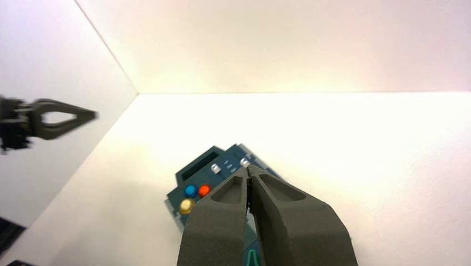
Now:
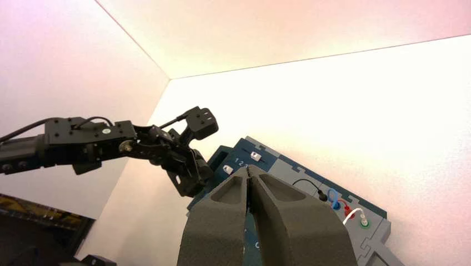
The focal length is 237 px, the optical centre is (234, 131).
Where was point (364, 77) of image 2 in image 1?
[314, 113]
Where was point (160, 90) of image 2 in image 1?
[127, 101]
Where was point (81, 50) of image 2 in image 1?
[55, 46]
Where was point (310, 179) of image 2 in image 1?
hidden
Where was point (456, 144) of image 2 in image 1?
[376, 171]
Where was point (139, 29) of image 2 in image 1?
[119, 40]
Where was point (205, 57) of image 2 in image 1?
[178, 77]
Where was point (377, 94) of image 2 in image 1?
[323, 128]
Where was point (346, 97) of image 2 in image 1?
[298, 128]
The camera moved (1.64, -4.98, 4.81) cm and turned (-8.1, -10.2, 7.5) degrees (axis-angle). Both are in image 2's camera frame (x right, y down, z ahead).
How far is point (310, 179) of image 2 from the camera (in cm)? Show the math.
In image 1: hidden, so can't triangulate
Depth by eye ≈ 41.7 cm
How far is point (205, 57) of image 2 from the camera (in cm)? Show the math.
In image 1: (178, 77)
Lens distortion: small
Without the rotation = (178, 77) rotated by (8.1, 10.2, -7.5) degrees = (211, 48)
Shift in y = 48 - 57 = -9 px, too small to triangulate
Depth by eye ≈ 83.7 cm
